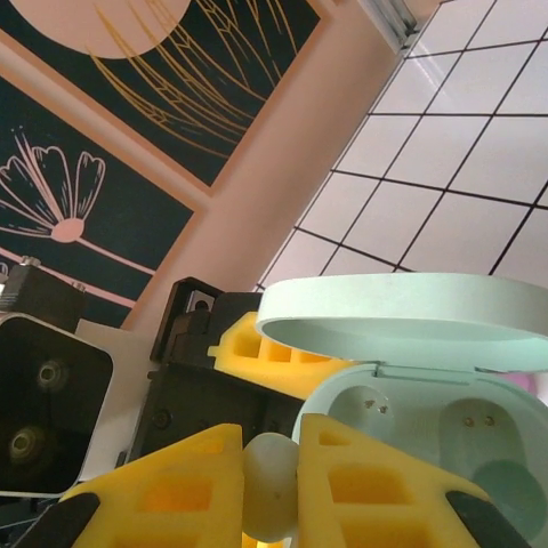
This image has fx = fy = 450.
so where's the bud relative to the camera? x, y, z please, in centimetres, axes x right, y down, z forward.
(0.2, 3.6, 7.7)

